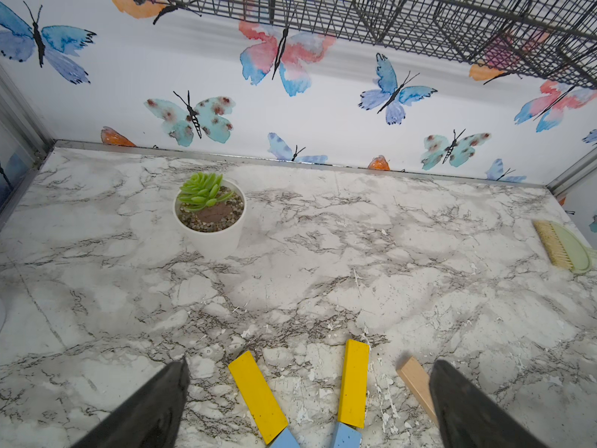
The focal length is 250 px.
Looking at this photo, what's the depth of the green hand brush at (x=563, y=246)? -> 51.7 cm
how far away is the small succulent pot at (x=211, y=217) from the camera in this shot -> 32.7 cm
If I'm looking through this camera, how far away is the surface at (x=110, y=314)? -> 32.0 cm
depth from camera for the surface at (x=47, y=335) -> 29.9 cm
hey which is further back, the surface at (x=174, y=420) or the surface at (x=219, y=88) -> the surface at (x=219, y=88)
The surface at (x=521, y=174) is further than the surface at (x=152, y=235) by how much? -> 25.3 cm
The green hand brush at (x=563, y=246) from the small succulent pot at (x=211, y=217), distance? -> 70.2 cm
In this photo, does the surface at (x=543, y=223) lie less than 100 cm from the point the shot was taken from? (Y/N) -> Y
